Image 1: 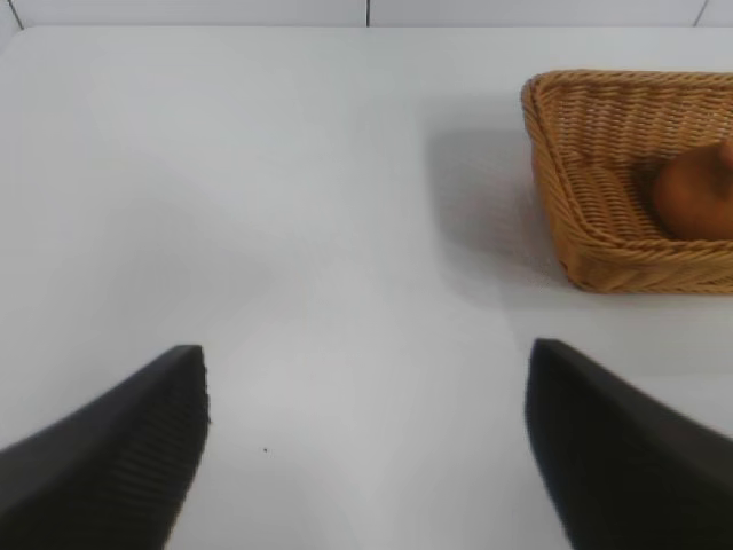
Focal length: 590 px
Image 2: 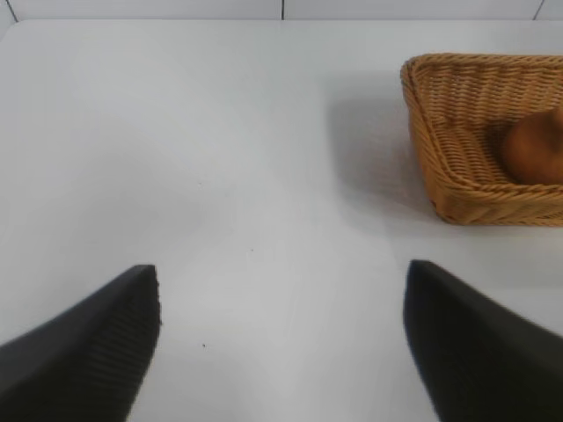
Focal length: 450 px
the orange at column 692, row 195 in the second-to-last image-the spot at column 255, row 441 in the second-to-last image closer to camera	spot at column 255, row 441 in the second-to-last image
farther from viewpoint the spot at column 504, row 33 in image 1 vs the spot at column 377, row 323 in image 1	spot at column 504, row 33 in image 1
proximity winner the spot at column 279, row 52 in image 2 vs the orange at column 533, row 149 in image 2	orange at column 533, row 149 in image 2
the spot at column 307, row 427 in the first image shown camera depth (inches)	14.3
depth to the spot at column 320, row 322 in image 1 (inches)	16.2
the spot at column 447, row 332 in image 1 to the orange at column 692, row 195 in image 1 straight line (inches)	8.5
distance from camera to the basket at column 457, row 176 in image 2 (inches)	14.3
